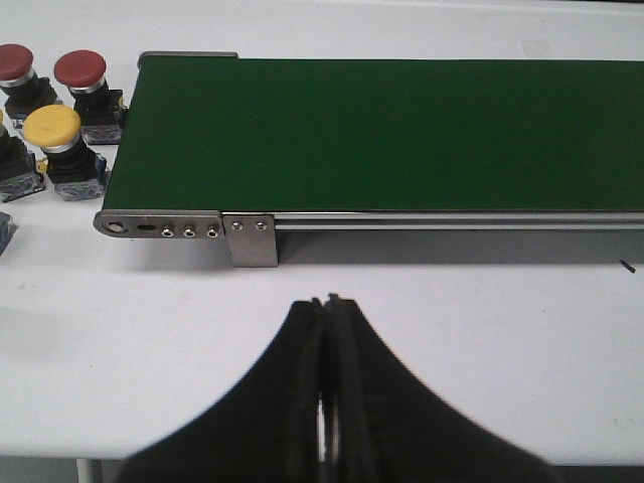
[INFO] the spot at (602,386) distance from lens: 33 cm
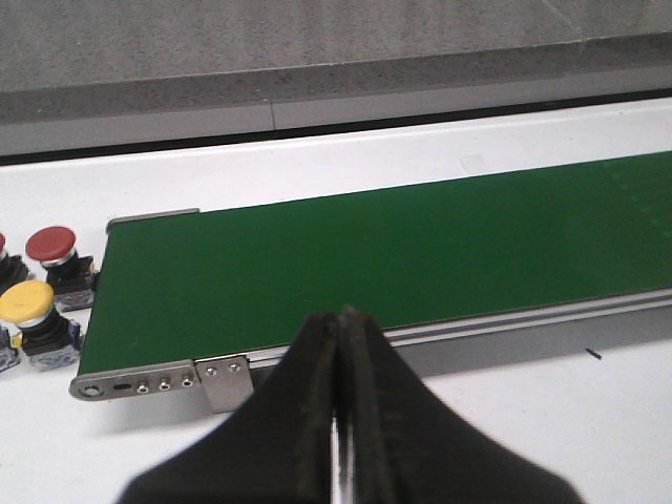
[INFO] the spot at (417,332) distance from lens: 36 cm
